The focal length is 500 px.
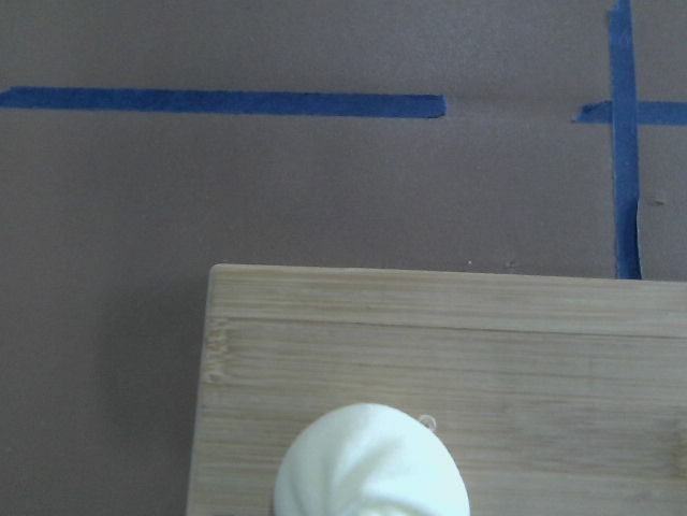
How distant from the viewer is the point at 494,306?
0.175m

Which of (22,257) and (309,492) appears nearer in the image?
(309,492)

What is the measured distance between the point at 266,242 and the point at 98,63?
108mm

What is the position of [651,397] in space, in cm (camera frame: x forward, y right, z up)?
(16.8, 10.4, -4.8)

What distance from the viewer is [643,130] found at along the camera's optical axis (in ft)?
0.656

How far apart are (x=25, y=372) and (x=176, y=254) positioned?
2.89 inches

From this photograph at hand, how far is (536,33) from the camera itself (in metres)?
0.208

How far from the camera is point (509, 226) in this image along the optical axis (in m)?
0.195

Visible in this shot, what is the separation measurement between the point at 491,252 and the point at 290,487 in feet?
0.368

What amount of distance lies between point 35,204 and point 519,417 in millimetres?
203

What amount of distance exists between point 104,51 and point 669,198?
0.789 ft

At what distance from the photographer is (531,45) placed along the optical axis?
0.207 meters

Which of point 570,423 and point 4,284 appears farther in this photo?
point 4,284

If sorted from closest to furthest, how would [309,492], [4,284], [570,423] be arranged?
[309,492]
[570,423]
[4,284]

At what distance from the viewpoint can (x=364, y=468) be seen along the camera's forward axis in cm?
13.6

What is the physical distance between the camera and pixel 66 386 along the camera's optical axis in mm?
191

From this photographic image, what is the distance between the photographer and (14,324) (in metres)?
0.195

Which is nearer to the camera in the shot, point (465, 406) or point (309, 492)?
point (309, 492)

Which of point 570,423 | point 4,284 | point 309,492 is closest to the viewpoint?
point 309,492

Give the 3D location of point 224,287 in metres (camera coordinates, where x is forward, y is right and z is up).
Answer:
(0.178, -0.043, -0.011)

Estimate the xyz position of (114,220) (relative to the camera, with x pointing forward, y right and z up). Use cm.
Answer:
(20.0, -9.3, 1.4)

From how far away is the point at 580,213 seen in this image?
0.195 m

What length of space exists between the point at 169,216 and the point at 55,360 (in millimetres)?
71
